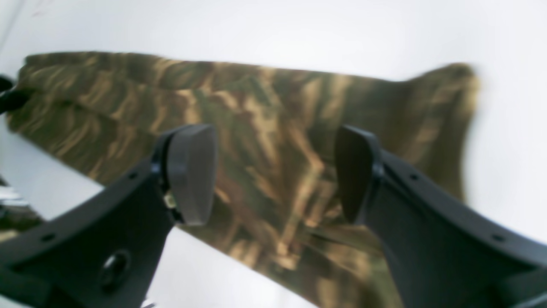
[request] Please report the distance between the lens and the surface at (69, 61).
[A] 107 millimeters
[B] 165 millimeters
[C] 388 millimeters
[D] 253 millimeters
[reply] C
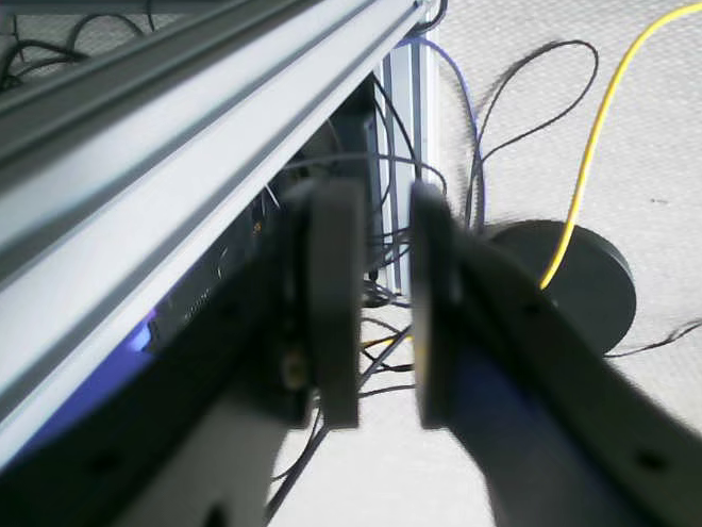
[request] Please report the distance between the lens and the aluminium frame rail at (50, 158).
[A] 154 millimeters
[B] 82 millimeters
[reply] A
